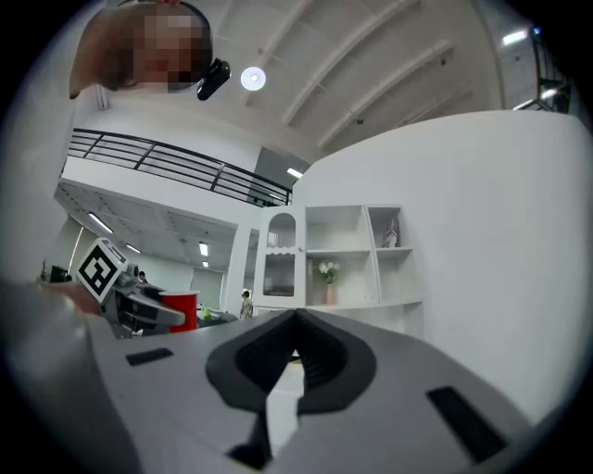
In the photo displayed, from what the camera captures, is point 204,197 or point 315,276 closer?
point 315,276

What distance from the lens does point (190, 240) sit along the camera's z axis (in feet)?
9.882

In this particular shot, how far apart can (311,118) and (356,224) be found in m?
4.107

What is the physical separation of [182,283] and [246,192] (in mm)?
5589

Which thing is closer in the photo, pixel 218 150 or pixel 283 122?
pixel 218 150

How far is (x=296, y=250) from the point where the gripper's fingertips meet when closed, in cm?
70.3

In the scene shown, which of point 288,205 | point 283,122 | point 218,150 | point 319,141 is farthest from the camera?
point 319,141

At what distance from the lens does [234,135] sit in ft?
10.110

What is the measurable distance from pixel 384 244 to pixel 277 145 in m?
3.837

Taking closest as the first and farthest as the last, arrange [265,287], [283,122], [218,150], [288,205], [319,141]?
1. [265,287]
2. [288,205]
3. [218,150]
4. [283,122]
5. [319,141]

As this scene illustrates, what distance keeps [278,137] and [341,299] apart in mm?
4315

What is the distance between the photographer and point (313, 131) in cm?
374.4

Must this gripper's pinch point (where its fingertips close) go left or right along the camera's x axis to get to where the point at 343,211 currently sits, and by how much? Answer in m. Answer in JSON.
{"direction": "right", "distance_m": 0.336}

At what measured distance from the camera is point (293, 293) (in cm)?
73.1

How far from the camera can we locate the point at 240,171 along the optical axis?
2.733m

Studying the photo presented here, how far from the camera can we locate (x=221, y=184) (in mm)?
2543

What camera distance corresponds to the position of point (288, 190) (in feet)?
9.667

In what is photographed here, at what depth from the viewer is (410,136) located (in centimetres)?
94.2

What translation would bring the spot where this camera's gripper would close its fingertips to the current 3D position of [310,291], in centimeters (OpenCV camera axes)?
(8.8, 26.9, 67.9)

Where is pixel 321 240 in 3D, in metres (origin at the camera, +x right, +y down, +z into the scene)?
(0.194, 0.031, 1.073)

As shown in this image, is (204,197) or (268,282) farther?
(204,197)

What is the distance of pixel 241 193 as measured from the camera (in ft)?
8.760

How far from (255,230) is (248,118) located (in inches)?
132.04

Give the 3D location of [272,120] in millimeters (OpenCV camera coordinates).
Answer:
(-733, -3507, 3491)

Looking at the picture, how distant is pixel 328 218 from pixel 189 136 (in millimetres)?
3791

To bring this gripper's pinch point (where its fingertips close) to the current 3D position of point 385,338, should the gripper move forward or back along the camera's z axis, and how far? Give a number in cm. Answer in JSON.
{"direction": "back", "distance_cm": 5.1}

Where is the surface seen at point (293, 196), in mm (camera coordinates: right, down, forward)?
(-76, -784, 2695)
